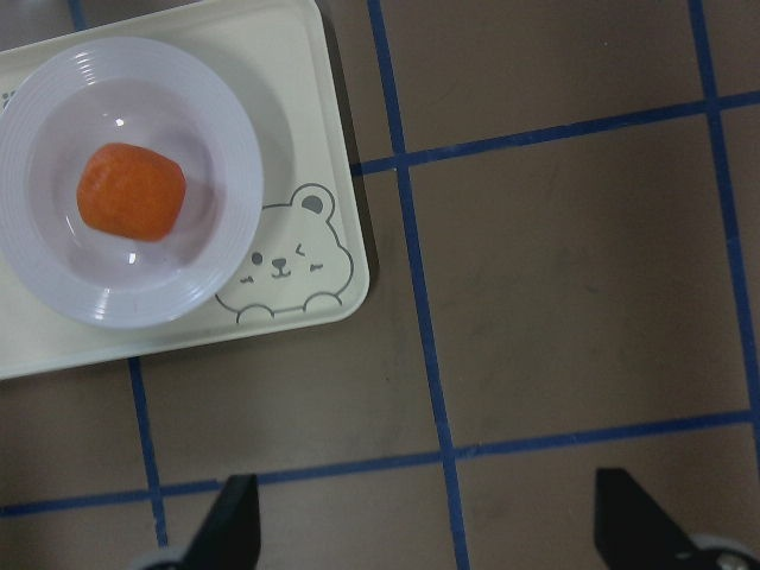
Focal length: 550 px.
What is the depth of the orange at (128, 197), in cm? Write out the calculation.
Real size ≈ 6.8 cm
Edge pixels: (116, 234), (145, 148)
Size in pixels = √((145 − 116)² + (234 − 148)²) = 91 px
Distance from the camera = focal length × real size ÷ size in pixels = 550 × 6.8 ÷ 91 = 41.1 cm
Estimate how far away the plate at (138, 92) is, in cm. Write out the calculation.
Real size ≈ 22.6 cm
Edge pixels: (131, 37), (131, 327)
Size in pixels = 327 − 37 = 290 px
Distance from the camera = focal length × real size ÷ size in pixels = 550 × 22.6 ÷ 290 = 42.9 cm
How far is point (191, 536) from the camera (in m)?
0.455
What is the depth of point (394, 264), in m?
0.437
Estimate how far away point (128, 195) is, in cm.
40.3
